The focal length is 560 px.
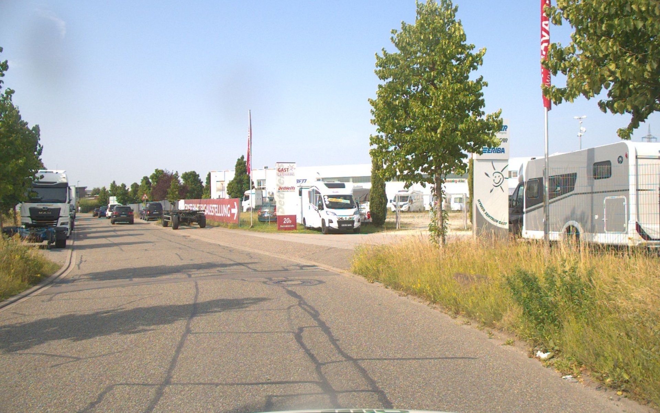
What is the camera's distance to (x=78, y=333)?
7.21 metres

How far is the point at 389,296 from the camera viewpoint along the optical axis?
9781 millimetres

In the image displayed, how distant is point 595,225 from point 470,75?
5.66 metres

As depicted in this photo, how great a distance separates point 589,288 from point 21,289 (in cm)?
1084

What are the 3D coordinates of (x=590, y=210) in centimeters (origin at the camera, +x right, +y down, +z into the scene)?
(683, 19, 1484)

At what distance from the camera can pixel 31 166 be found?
12.4 metres

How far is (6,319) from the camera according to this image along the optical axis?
8.49 meters

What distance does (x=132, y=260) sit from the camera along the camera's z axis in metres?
18.6

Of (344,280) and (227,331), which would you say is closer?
(227,331)

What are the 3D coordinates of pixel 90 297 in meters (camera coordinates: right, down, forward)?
(-4.59, 1.68, 10.40)

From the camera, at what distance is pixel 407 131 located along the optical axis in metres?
11.8

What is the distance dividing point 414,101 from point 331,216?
1841 centimetres

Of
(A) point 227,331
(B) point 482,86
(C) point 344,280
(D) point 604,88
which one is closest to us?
(D) point 604,88

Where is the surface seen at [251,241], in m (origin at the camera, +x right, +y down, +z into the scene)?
(-4.09, 1.76, 27.04)

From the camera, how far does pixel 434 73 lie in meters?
11.4

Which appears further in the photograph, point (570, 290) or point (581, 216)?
point (581, 216)

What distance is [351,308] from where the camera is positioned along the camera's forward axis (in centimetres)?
874

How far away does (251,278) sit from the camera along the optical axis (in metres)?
12.6

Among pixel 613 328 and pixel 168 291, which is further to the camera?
pixel 168 291

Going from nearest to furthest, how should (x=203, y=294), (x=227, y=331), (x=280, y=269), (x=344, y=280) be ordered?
(x=227, y=331), (x=203, y=294), (x=344, y=280), (x=280, y=269)

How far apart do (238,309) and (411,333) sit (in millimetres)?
3047

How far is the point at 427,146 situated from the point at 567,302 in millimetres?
5387

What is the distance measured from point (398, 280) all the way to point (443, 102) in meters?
3.36
